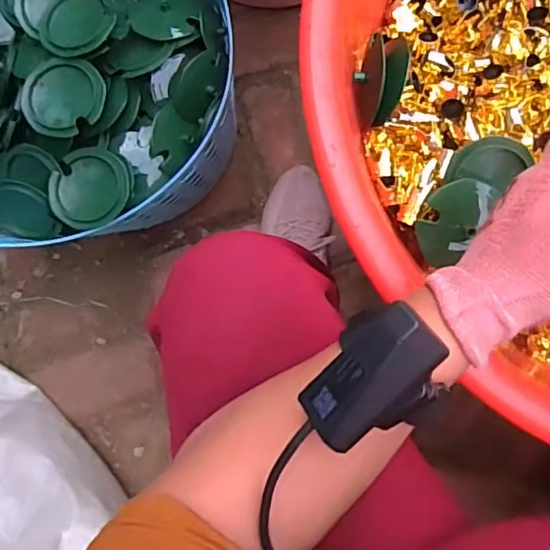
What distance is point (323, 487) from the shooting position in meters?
0.30

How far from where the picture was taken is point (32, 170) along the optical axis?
55.2 cm

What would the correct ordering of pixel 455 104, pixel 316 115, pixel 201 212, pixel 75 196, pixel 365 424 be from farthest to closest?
1. pixel 201 212
2. pixel 75 196
3. pixel 455 104
4. pixel 316 115
5. pixel 365 424

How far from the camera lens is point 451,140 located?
0.43 meters

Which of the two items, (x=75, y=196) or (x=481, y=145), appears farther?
(x=75, y=196)

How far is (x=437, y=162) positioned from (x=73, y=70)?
1.102 feet

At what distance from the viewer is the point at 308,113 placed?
357 mm

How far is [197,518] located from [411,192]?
25.9cm

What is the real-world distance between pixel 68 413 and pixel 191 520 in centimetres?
55.8

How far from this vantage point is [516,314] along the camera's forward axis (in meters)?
0.27

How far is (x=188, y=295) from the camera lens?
35.6 cm

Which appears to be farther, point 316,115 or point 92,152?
point 92,152

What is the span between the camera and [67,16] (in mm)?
507

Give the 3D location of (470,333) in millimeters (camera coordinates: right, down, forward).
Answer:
(98, 28, 274)

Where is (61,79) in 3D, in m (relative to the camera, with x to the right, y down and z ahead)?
(-0.192, -0.180, 0.504)

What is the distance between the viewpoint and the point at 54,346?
81.2 centimetres

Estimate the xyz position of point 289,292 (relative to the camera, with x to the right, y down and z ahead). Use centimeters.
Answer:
(1.1, 0.8, 35.2)

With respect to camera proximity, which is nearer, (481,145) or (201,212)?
(481,145)

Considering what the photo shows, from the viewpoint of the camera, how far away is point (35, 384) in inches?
31.38

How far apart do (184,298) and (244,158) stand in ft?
1.54

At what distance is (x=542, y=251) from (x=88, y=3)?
18.02 inches

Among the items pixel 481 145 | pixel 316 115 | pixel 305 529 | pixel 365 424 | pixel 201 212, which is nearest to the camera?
pixel 365 424

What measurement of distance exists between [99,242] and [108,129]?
0.30 m
